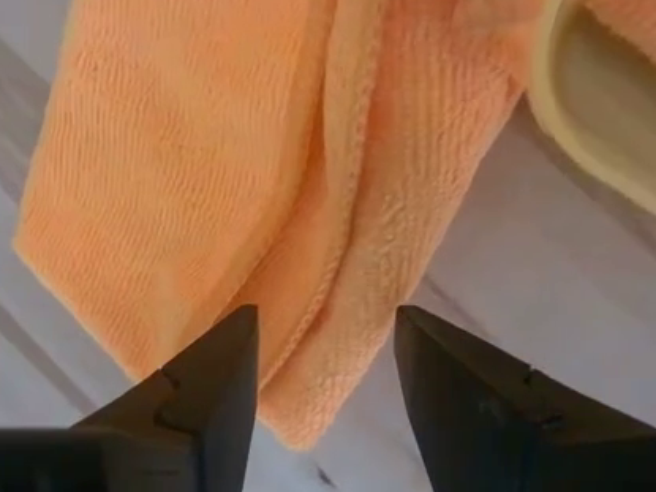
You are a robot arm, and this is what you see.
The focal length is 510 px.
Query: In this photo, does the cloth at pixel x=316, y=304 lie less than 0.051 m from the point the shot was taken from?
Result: nope
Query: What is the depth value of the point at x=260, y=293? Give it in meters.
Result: 0.130 m
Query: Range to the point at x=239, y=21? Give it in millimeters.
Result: 119 mm
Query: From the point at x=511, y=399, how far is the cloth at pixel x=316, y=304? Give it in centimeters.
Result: 5.9 cm
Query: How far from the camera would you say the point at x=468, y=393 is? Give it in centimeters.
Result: 7.5 cm
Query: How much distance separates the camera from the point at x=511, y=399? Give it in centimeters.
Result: 6.8 cm
